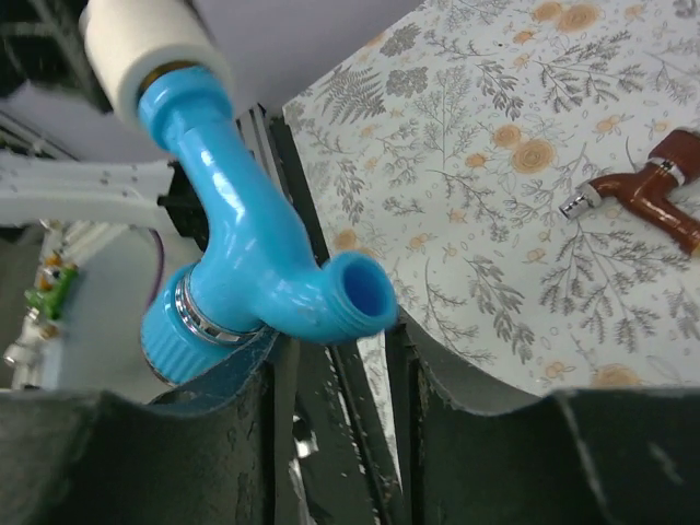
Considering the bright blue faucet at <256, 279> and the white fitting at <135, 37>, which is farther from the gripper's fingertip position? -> white fitting
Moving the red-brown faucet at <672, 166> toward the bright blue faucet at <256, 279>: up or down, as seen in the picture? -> down
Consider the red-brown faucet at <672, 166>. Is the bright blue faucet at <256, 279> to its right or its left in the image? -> left
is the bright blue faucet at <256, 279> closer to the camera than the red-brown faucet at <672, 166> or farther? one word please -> closer
